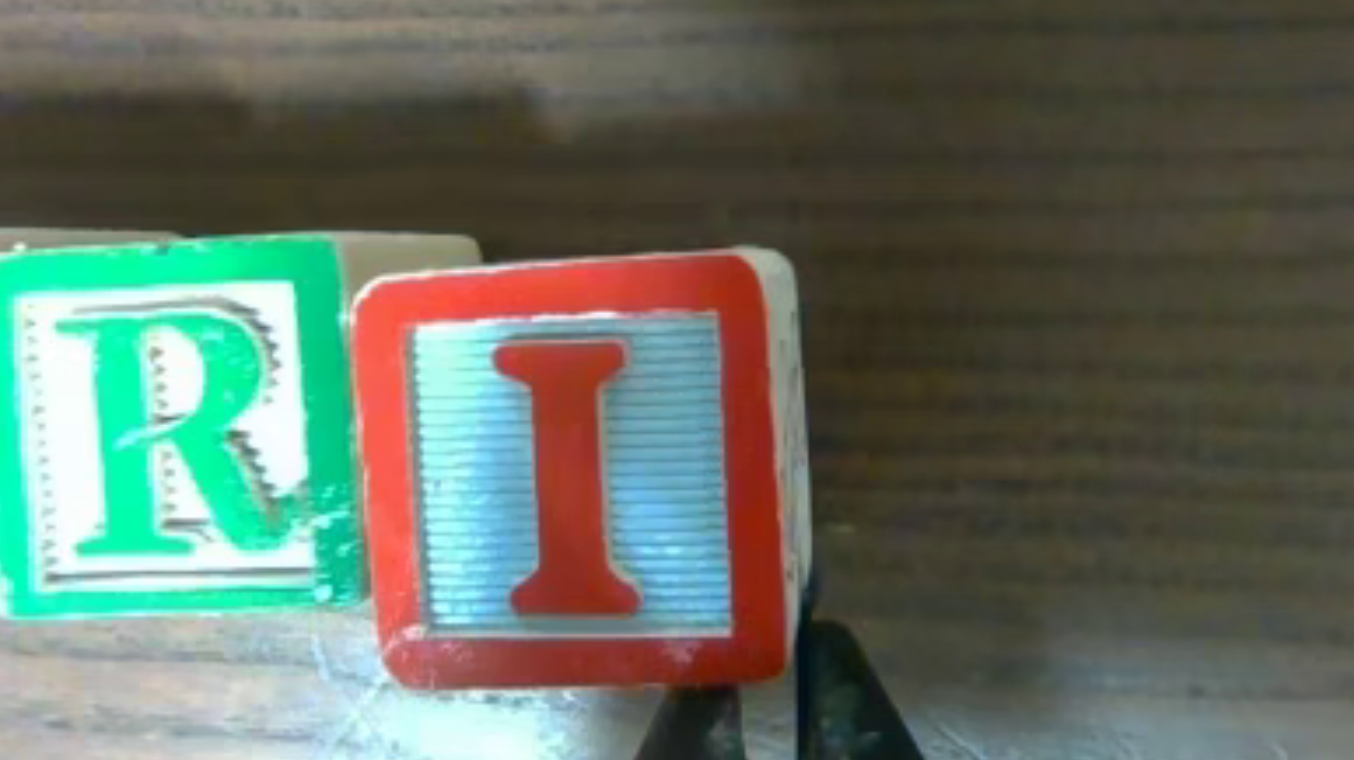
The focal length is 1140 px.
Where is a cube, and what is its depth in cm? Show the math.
Location: (582, 383)
Opposite edges: (570, 260), (597, 683)
Size in the image = sqrt((597 - 570)^2 + (683 - 260)^2) = 424 px
Actual size ≈ 2.9 cm
Depth = focal length * actual size / size in the image = 1140 * 2.9 / 424 = 7.8 cm
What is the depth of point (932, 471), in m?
0.107
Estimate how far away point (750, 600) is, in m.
0.078
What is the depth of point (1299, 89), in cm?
10.2
